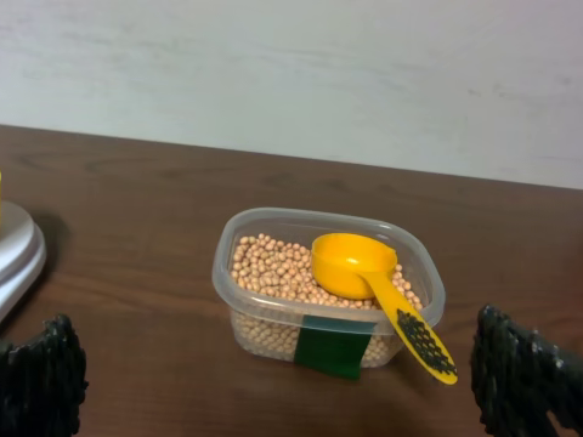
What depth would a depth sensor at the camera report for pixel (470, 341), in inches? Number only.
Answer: 13.3
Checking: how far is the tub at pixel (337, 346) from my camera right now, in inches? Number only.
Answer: 10.6
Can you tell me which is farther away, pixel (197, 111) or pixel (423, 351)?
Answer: pixel (197, 111)
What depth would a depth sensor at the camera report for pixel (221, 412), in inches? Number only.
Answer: 9.9
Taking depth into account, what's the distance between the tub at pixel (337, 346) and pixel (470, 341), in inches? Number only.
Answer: 5.5
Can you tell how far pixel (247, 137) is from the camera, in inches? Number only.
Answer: 23.8
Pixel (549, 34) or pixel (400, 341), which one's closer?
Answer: pixel (400, 341)
